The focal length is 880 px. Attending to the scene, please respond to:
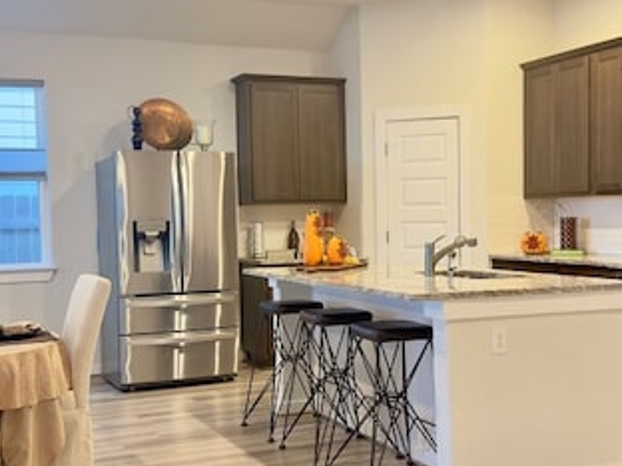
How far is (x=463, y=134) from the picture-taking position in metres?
7.07

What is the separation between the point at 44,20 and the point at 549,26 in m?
4.04

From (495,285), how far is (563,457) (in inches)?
32.1

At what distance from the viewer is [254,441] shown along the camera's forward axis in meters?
4.83

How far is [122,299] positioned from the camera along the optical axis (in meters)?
6.38

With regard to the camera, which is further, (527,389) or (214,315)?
(214,315)

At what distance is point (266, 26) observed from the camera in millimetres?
7384

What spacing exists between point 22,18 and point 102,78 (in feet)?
2.43

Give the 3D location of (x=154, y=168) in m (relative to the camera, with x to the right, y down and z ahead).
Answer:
(-1.14, -0.47, 6.42)

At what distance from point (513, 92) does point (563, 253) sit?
1.44 meters

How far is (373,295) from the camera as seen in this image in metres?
3.93

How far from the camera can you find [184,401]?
600cm

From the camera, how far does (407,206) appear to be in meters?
7.22

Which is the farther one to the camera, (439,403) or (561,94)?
(561,94)

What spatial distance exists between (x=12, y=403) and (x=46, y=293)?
11.1 ft

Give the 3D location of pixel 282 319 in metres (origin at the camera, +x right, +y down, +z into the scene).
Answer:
(-0.18, 0.53, 5.41)

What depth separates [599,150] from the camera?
6323 millimetres

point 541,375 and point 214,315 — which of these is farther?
point 214,315

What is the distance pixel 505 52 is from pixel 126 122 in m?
3.11

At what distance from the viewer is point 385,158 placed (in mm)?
7189

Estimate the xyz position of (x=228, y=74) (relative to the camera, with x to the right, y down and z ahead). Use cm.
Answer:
(-70, -134, 748)
